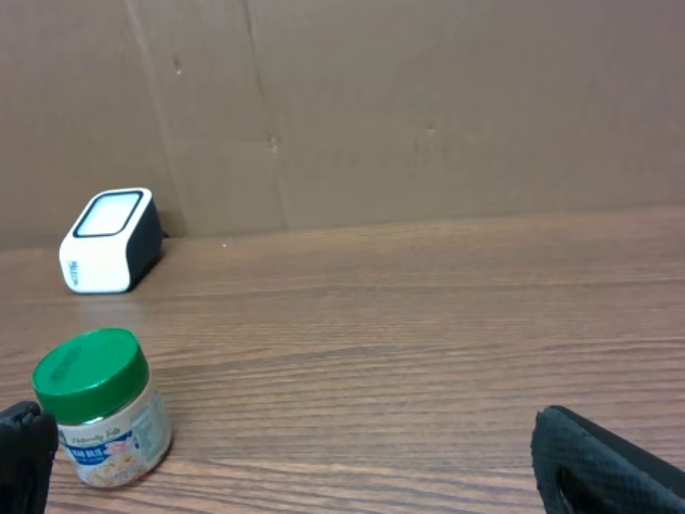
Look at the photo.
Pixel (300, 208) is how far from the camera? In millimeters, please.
~641 mm
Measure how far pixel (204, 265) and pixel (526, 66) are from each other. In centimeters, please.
~43.3 cm
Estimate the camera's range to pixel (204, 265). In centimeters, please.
~58.7 cm
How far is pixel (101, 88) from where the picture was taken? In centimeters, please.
~59.6 cm
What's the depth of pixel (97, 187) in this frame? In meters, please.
~0.665 m
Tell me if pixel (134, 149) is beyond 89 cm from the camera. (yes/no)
no
